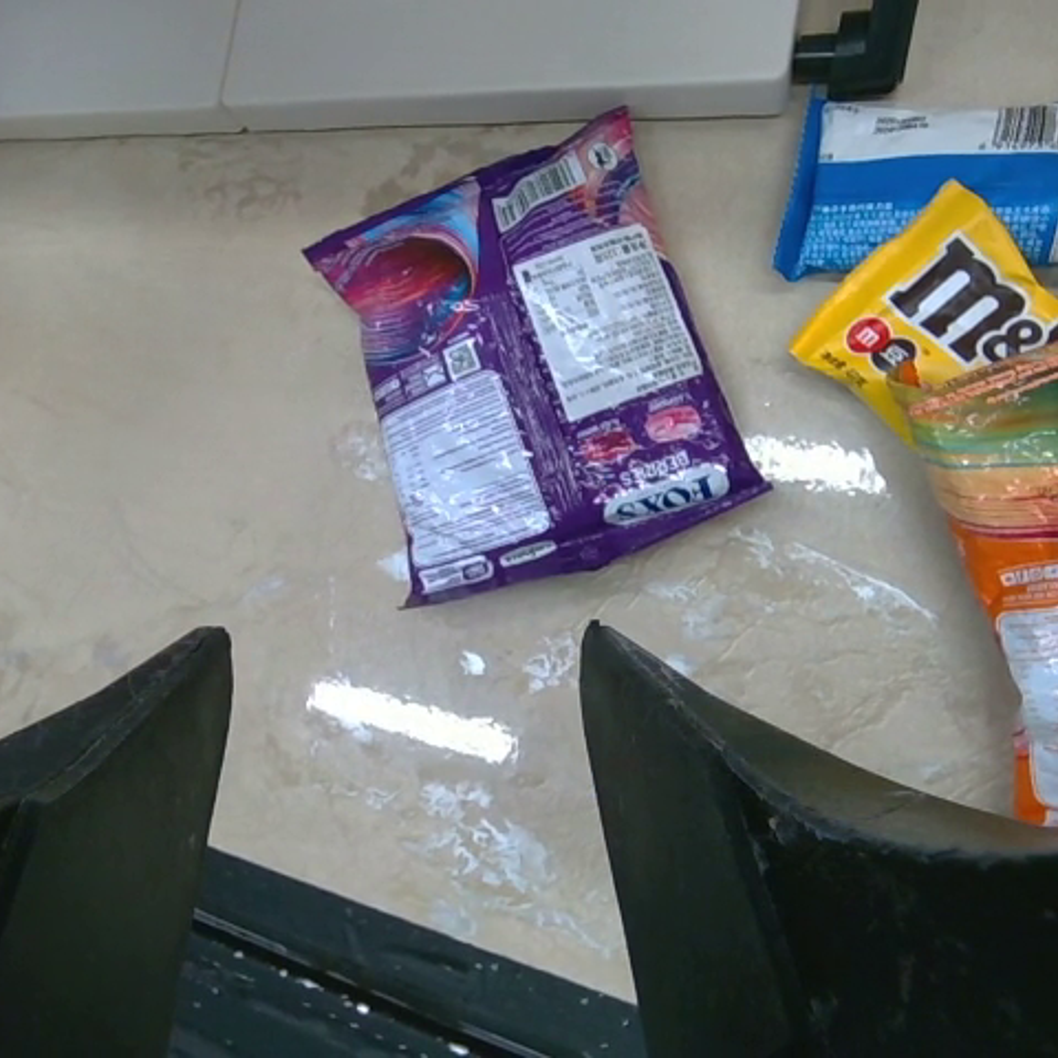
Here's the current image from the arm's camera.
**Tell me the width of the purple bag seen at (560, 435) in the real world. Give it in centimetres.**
roughly 11.9 centimetres

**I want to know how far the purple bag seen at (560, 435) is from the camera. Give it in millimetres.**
roughly 309 millimetres

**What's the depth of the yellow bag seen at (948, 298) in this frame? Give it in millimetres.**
roughly 265 millimetres

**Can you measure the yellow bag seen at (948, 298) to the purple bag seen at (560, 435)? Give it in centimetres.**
roughly 12.7 centimetres

